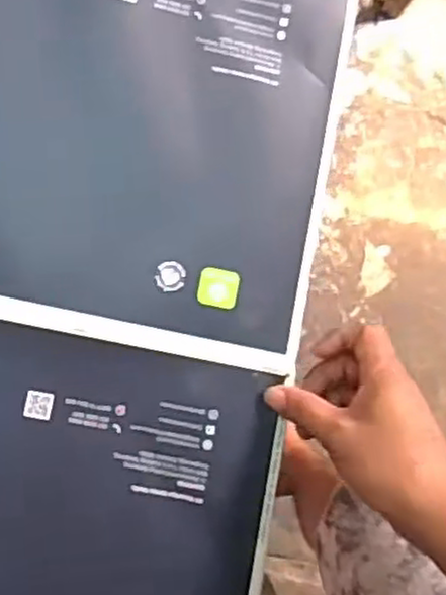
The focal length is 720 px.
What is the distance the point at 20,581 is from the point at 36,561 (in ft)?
0.051

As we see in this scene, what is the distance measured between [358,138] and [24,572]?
3.539 feet

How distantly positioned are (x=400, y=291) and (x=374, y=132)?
0.298 metres

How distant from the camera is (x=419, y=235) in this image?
54.37 inches

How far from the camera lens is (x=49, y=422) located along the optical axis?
0.462m

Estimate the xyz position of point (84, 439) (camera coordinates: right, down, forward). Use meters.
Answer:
(-0.090, 0.090, 0.467)

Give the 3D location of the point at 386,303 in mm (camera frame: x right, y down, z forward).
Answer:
(294, 6, 1359)

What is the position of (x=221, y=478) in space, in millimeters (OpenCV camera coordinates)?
(-2, 116, 485)

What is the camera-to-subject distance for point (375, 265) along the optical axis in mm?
1354

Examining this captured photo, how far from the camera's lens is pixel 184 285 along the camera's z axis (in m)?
0.484

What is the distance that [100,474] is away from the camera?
18.49 inches

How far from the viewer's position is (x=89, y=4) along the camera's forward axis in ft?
1.546

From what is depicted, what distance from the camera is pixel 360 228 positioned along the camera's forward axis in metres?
1.351

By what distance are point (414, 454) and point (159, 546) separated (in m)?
0.170

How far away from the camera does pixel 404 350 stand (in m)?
1.374

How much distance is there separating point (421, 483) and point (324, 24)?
1.002 feet

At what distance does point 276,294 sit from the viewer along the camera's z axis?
49.5cm
